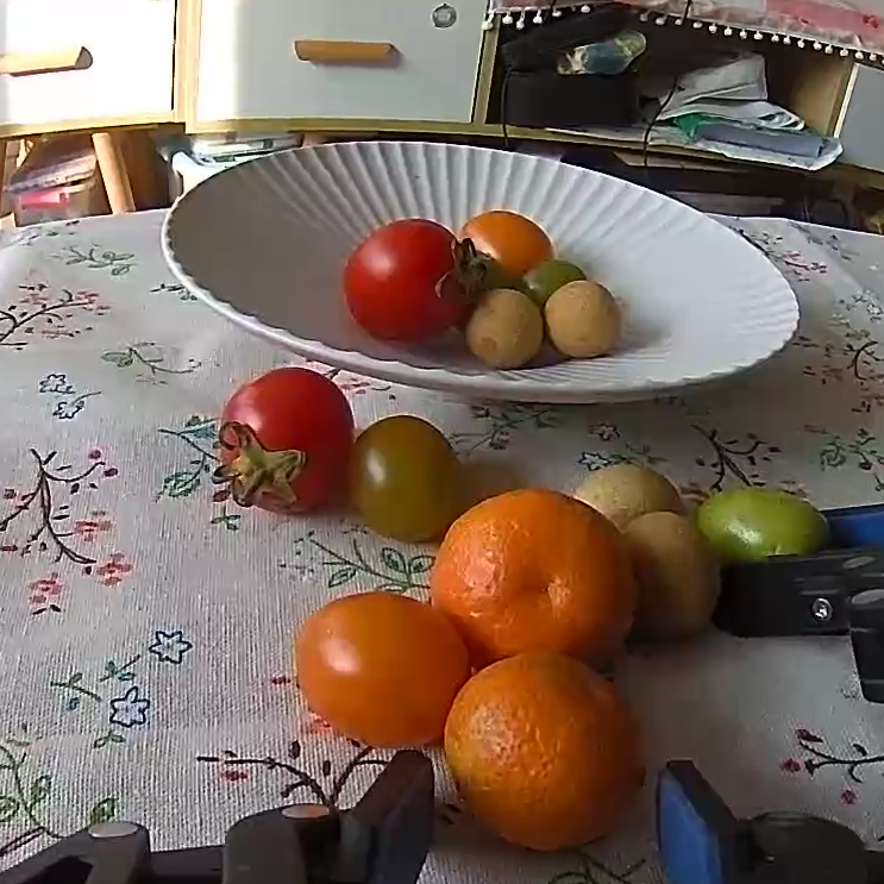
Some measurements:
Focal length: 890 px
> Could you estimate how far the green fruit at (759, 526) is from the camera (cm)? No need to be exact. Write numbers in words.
Twenty centimetres.
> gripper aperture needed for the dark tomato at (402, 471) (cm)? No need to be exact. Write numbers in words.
Three centimetres.
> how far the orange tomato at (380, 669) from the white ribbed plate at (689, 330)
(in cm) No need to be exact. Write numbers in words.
Seventeen centimetres.
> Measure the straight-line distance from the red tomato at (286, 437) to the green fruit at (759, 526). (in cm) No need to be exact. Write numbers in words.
Eleven centimetres.
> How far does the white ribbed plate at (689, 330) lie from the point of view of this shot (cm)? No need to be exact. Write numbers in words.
Twenty-eight centimetres.
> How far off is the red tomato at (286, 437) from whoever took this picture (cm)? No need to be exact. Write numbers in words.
Twenty centimetres.
